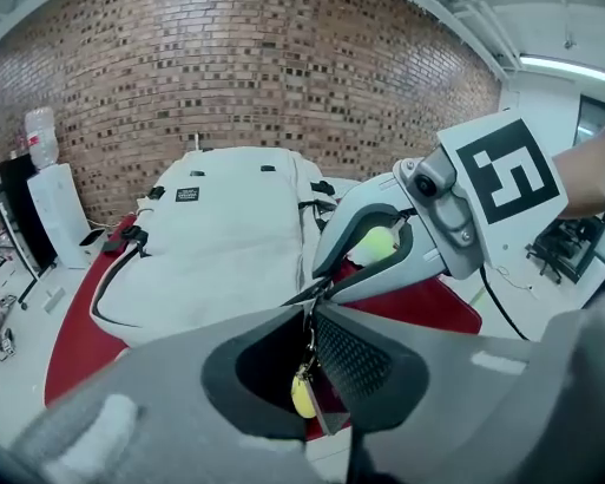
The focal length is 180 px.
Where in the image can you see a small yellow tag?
(303, 393)

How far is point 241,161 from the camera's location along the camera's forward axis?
0.358 meters

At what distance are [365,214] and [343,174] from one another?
5.069 ft

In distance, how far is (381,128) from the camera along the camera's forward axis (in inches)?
52.69

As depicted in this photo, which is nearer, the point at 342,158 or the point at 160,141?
the point at 160,141

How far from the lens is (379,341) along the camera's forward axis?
0.217ft

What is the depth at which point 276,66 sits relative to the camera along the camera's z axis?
876 mm

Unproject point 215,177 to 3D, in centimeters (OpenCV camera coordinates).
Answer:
(-18.0, -12.8, 32.7)

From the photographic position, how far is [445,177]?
0.094 metres

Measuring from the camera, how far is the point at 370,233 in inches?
12.03

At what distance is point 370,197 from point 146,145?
5.192 feet

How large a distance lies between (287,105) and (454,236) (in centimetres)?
139.2

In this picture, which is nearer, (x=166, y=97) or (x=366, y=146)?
(x=166, y=97)

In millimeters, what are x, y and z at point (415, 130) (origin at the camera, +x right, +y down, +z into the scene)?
(1172, -1118, 1422)

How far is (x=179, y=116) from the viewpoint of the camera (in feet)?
2.974

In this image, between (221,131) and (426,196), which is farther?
(221,131)

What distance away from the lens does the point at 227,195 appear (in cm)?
30.0

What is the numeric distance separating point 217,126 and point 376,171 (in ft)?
4.846
